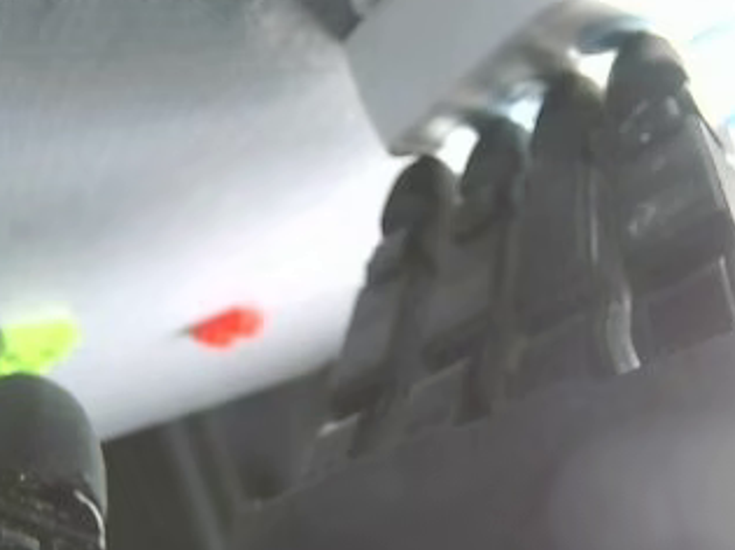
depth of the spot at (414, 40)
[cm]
Its depth is about 14.9 cm.

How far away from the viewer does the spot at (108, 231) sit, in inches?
Depth: 8.4 in.

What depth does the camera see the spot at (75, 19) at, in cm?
Looks like 12.4 cm.

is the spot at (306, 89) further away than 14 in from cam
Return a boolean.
false

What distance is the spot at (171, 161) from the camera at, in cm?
About 19.0 cm from the camera.

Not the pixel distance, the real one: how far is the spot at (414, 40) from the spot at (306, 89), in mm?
Somewhere around 46 mm.

